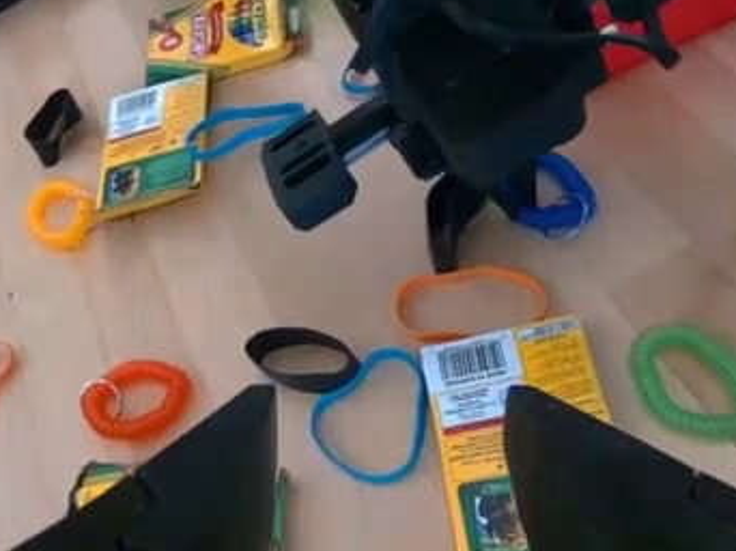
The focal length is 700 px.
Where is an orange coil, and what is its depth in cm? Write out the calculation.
Location: (145, 427)
Edges: (135, 360), (135, 438)
Apparent span = 438 − 360 = 78 px
True span ≈ 4.2 cm
Depth = focal length × true span / apparent span = 700 × 4.2 / 78 = 37.7 cm
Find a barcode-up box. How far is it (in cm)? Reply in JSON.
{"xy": [536, 356], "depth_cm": 30.2}
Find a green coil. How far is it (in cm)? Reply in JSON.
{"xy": [732, 427], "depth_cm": 27.4}
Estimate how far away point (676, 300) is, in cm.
30.8
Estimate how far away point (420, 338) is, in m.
0.332
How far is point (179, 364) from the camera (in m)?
0.364
